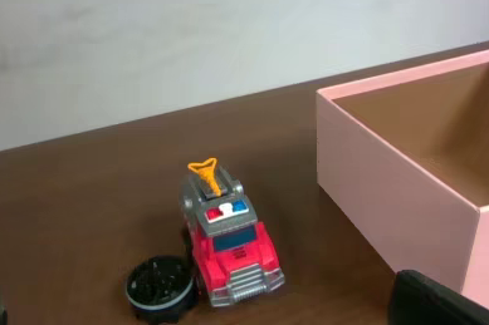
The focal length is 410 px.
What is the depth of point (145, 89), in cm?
61.6
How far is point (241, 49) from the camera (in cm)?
61.5
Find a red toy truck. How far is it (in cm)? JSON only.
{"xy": [225, 242], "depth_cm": 28.6}
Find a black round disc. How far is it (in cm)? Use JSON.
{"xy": [159, 289], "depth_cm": 30.3}
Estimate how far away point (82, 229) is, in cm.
41.3
